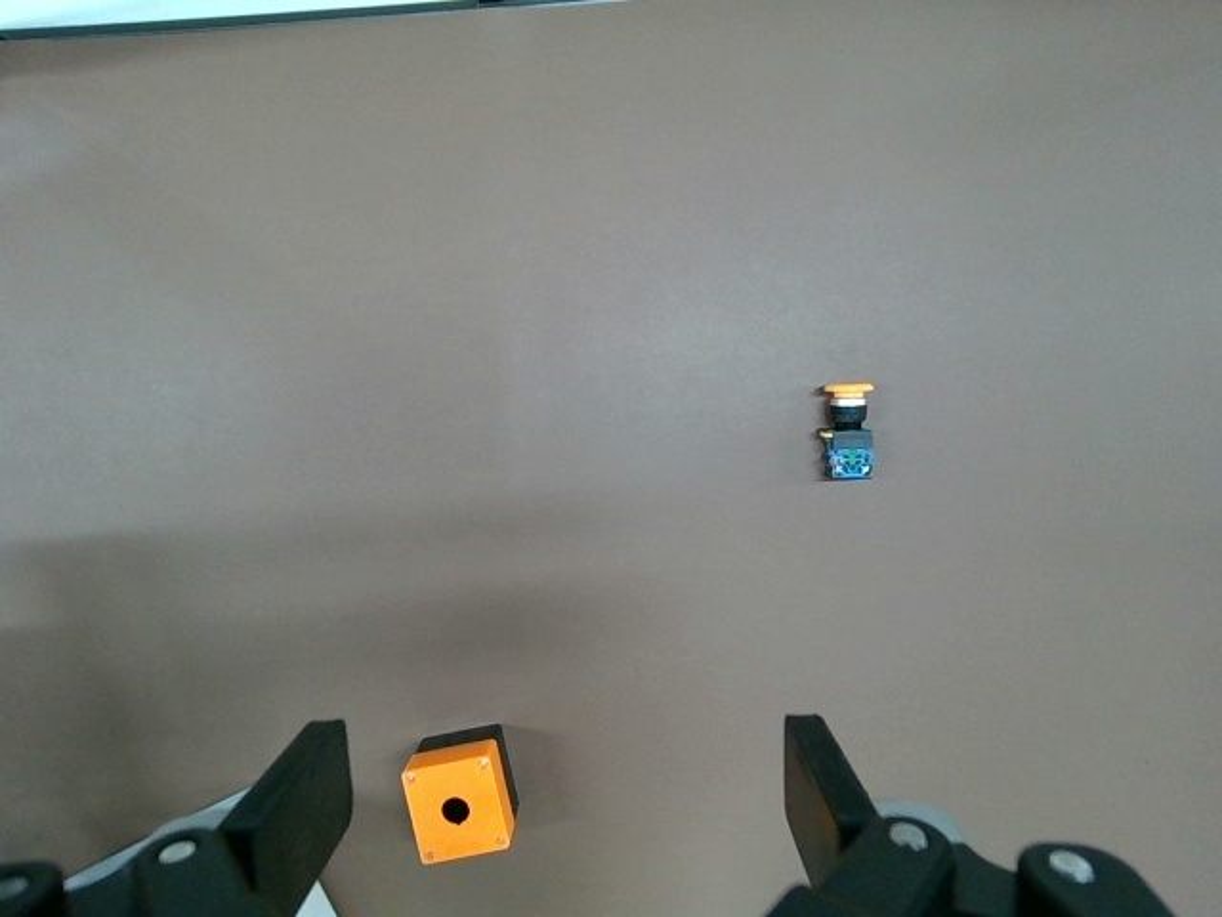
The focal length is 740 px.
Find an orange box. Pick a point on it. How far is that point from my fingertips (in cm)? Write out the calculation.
Where the fingertips would meet: pixel (566, 730), depth ≈ 16.4 cm
Orange box: pixel (461, 791), depth ≈ 57.5 cm
Forward = object depth − fingertip depth = 57.5 − 16.4 = 41.1 cm
Right of the fingertips ≈ -11.0 cm
Down from the fingertips ≈ 19.8 cm
Distance = √(forward² + right² + down²) = √(41.1² + (-11.0)² + 19.8²) = 46.9 cm
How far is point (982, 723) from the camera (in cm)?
63.5
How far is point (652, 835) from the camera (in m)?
0.643
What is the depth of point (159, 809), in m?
0.641
